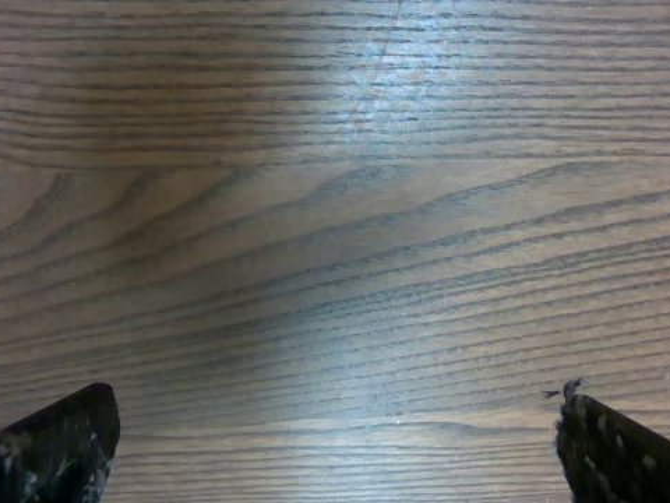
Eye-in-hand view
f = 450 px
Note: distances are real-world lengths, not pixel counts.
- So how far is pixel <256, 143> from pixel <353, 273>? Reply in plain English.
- Approximately 6.5 centimetres.
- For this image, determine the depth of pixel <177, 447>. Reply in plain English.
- That's 21.5 centimetres.
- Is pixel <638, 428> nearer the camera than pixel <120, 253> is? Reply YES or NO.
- YES
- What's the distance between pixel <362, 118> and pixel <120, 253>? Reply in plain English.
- Roughly 10.9 centimetres.
